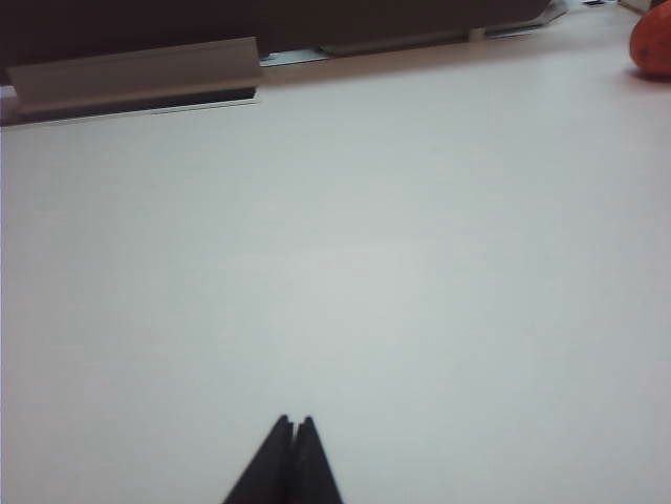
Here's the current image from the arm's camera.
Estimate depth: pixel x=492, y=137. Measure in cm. 46.7 cm
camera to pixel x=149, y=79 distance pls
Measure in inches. 28.1 in
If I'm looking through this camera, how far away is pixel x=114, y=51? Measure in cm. 72.1 cm
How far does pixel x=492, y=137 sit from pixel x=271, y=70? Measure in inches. 16.0 in
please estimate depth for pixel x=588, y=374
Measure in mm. 241 mm
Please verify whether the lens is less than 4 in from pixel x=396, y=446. no
